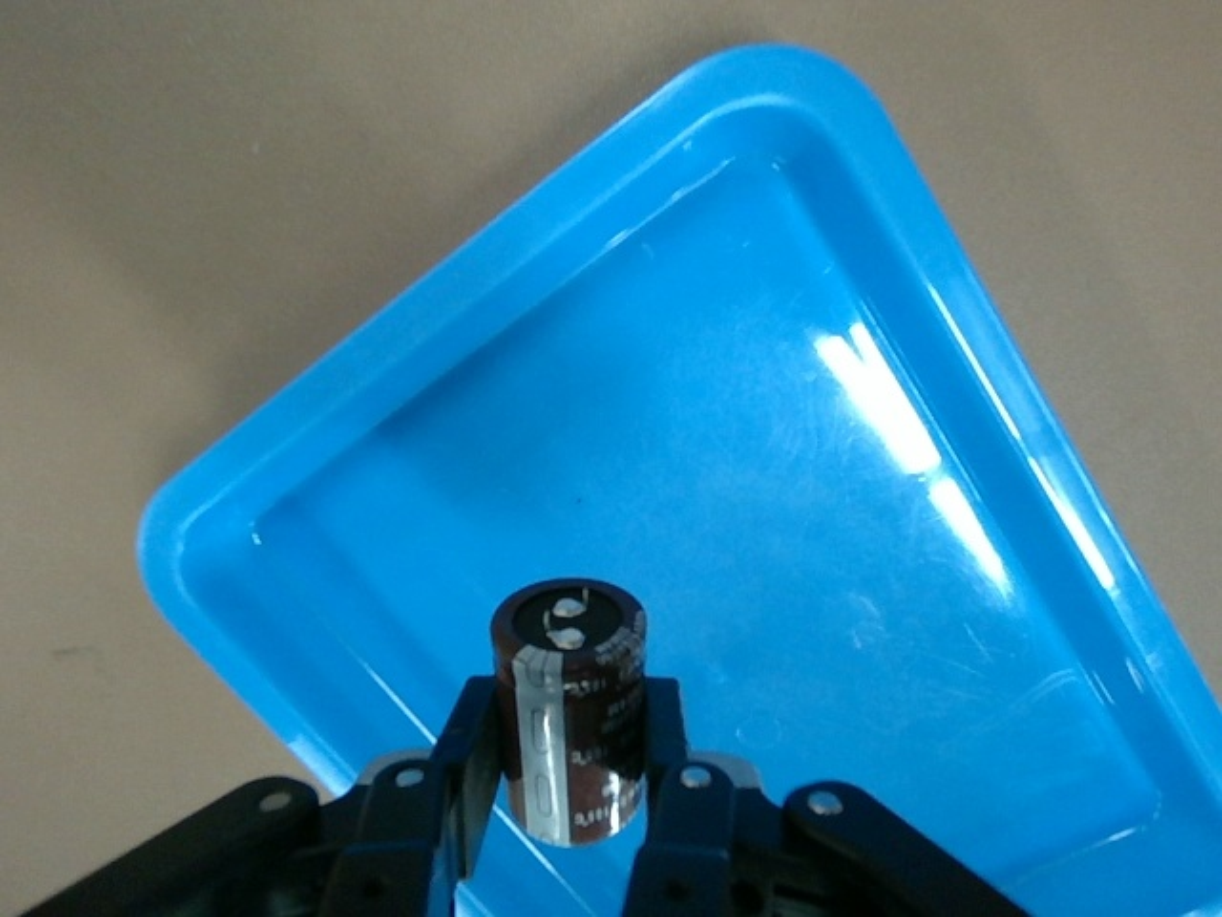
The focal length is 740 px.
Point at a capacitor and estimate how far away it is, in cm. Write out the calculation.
Position in the image: (569, 709)
Edges: (568, 579), (568, 845)
Size in pixels = 845 - 579 = 266 px
Real size ~ 5.0 cm
Distance from the camera = focal length * real size / size in pixels = 740 * 5.0 / 266 = 13.9 cm
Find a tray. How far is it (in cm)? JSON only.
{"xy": [802, 96], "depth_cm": 17.8}
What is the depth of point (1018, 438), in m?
0.202
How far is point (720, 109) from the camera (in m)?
0.181
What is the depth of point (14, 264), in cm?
23.9
